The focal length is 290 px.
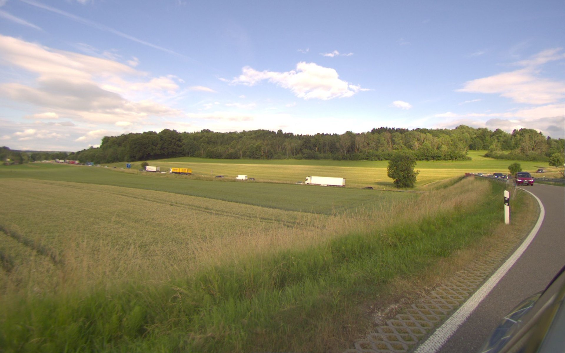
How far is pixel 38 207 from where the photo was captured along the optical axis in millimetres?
32103

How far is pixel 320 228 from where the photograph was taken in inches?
1168

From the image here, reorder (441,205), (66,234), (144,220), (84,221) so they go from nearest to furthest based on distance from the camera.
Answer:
1. (441,205)
2. (66,234)
3. (84,221)
4. (144,220)

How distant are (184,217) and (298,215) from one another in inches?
521

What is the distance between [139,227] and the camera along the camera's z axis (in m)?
25.9

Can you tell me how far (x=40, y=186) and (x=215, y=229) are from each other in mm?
52937

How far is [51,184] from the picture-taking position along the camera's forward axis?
221 feet

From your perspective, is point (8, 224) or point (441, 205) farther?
point (8, 224)

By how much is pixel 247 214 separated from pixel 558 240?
1239 inches

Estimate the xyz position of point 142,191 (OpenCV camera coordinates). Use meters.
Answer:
(-26.09, 3.34, 56.10)

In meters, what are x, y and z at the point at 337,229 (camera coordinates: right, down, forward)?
(5.86, 5.43, 29.37)

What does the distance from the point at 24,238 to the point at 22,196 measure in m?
27.2

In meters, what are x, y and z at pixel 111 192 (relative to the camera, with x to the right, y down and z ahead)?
(-29.65, 3.35, 51.68)

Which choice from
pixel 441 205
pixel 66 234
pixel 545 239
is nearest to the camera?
pixel 545 239

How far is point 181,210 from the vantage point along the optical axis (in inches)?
1457

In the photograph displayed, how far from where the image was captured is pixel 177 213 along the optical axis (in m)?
35.3

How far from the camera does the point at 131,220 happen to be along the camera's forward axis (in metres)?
29.0

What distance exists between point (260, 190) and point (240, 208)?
36.5m

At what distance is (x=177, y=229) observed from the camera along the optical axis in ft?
85.6

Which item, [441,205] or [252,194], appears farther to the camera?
[252,194]

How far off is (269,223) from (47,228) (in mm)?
18639

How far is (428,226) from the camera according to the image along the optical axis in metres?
8.26
